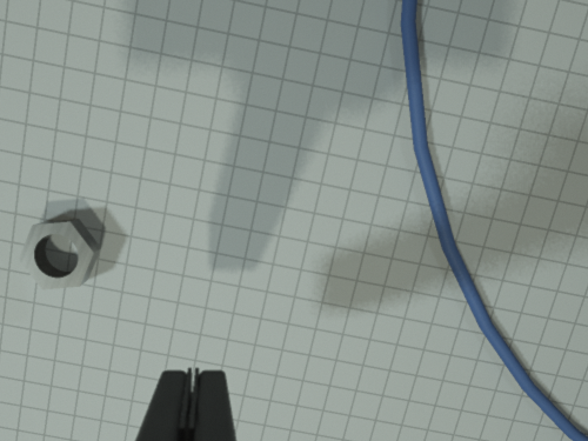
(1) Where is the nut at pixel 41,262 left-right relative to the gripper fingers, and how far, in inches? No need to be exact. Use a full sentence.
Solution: The left/right displacement of the nut at pixel 41,262 relative to the tool tip is 2 inches left.
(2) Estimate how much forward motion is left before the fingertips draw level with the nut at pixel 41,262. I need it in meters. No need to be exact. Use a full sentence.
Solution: Looking down the gripper's axis, the fingertips are behind the nut at pixel 41,262 by 0.04 meters.
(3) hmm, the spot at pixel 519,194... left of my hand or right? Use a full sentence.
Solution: To bring the tool in line with the spot at pixel 519,194, nudge it right.
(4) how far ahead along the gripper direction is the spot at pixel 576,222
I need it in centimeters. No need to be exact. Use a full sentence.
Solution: In the pointing direction, the distance still to close between the jaws and the spot at pixel 576,222 is 5 centimeters.
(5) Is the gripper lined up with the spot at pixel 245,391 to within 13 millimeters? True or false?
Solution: False.
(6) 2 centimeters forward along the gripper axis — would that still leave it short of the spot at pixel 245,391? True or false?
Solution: True.
